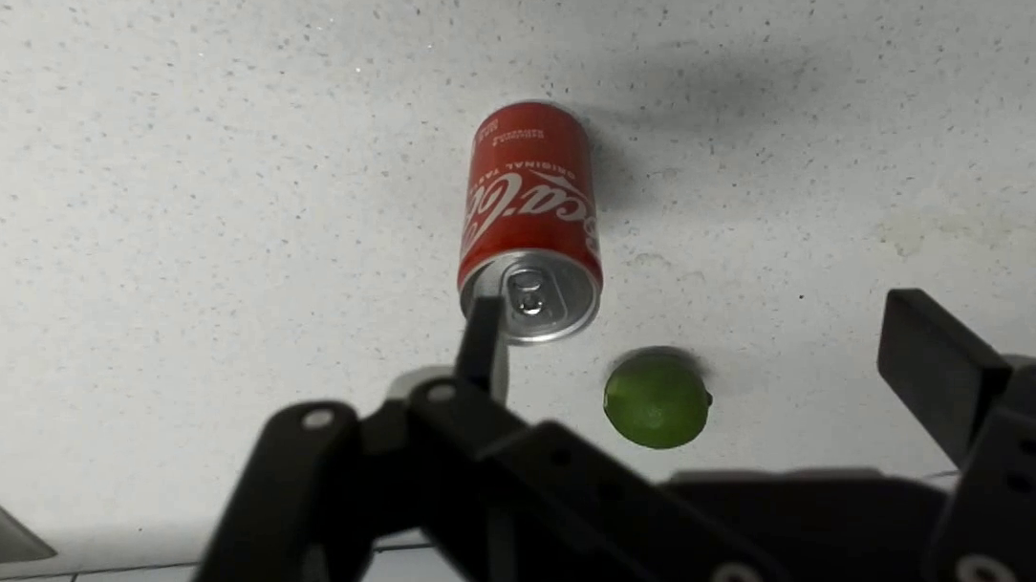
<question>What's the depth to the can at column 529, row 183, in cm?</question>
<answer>28.0</answer>
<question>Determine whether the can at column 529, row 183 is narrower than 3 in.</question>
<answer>yep</answer>
